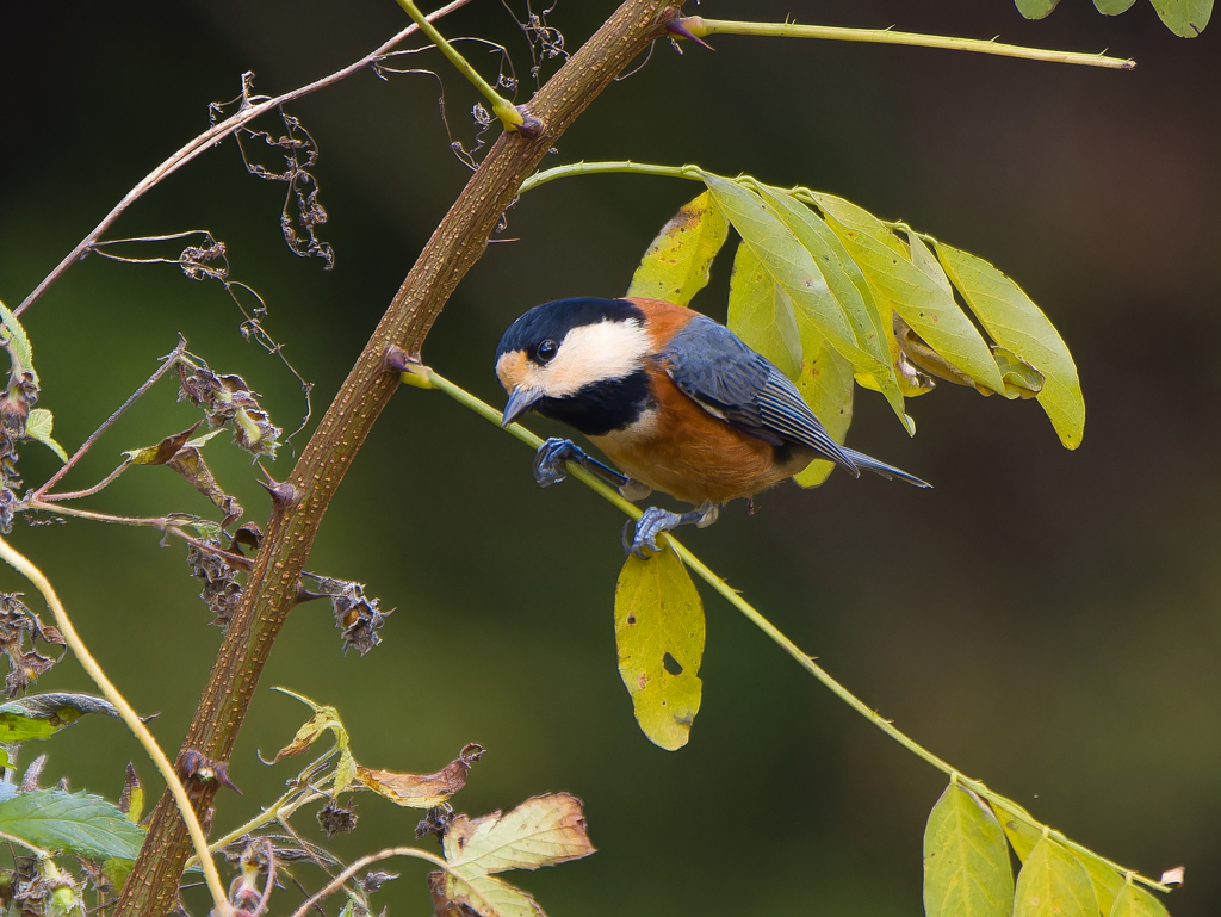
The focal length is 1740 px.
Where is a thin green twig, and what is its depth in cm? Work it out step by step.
Location: (756, 617)
Endpoints: (420, 366), (1165, 885)
Span in pixels = √((1165 − 420)² + (885 − 366)²) = 908 px
True span ≈ 20.2 cm
Depth = focal length × true span ÷ span in pixels = 1740 × 20.2 ÷ 908 = 38.7 cm
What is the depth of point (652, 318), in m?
0.523
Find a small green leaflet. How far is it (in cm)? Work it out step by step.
Location: (1022, 336)
Endpoints: (939, 243), (1083, 434)
Span in pixels = √((1083 − 939)² + (434 − 243)²) = 239 px
True span ≈ 5.6 cm
Depth = focal length × true span ÷ span in pixels = 1740 × 5.6 ÷ 239 = 40.8 cm
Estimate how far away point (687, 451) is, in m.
0.519
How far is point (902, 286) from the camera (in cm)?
38.8
